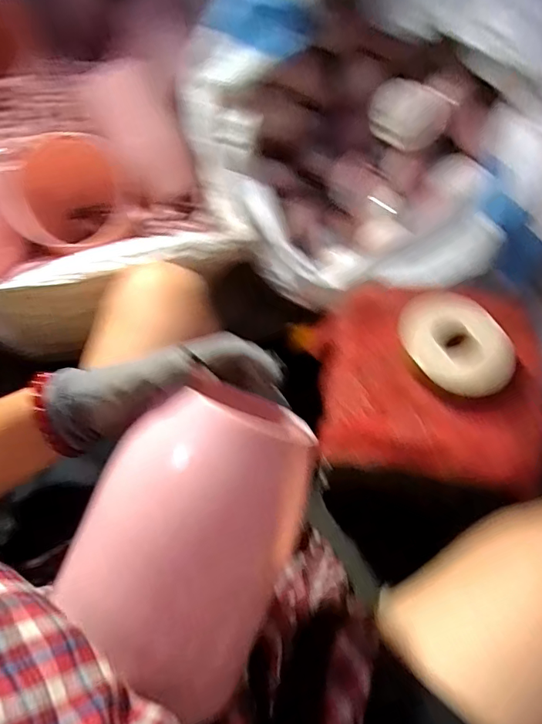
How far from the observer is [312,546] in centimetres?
60.8

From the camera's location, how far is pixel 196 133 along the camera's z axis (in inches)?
23.65

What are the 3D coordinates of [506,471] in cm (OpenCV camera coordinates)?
(23.4, 10.8, 45.5)

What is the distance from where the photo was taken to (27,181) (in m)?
0.69

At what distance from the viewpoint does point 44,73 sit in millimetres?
794

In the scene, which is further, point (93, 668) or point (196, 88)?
point (196, 88)

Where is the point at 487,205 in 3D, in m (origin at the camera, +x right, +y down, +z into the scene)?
(0.283, -0.204, 0.593)

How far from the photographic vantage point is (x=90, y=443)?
35.2 centimetres

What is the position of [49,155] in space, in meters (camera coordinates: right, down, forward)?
(-0.309, -0.288, 0.639)

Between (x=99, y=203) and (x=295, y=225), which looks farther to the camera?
(x=99, y=203)

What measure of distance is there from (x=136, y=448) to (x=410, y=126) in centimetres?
57.2

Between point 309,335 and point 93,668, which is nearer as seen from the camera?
point 93,668

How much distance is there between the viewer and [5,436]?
32.9 cm

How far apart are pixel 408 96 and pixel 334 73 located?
4.40 inches

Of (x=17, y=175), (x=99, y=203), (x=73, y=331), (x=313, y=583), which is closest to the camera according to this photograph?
(x=313, y=583)

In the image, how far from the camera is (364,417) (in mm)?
486

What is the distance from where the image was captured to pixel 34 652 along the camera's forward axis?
0.21m

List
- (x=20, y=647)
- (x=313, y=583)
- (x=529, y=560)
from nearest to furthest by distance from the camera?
(x=20, y=647), (x=529, y=560), (x=313, y=583)

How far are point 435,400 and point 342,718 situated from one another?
0.28 meters

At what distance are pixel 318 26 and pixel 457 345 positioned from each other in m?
0.46

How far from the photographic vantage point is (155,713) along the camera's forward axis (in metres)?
0.23

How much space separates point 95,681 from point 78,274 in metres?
0.40

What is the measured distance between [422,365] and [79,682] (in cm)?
38.4
